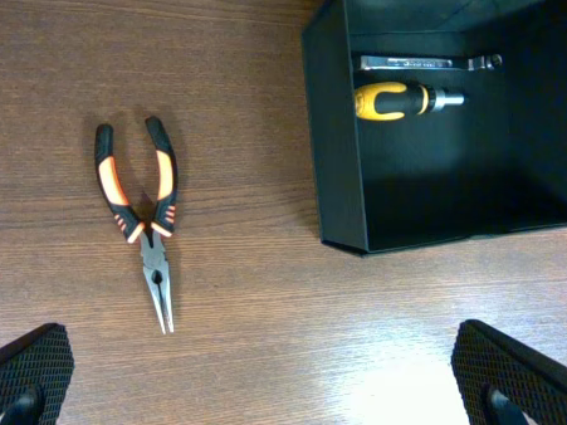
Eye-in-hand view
the orange-handled pliers at [131, 224] separation from fingertips - 228mm
